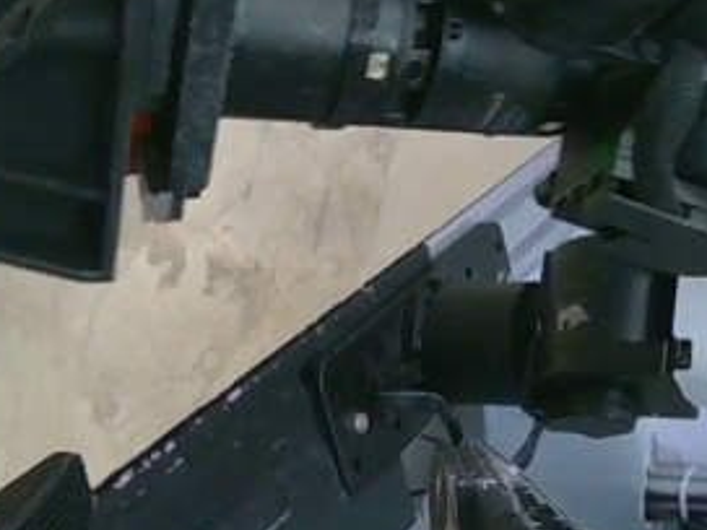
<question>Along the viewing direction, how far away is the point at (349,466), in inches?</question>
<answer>20.5 inches</answer>
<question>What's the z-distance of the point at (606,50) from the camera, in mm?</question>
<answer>269 millimetres</answer>
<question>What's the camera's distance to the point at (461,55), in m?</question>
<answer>0.283 metres</answer>
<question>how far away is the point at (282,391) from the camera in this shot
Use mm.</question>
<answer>493 millimetres</answer>
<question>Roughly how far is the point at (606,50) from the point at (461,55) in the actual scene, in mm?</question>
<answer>36 millimetres</answer>
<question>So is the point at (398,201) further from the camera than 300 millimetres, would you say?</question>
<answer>Yes</answer>
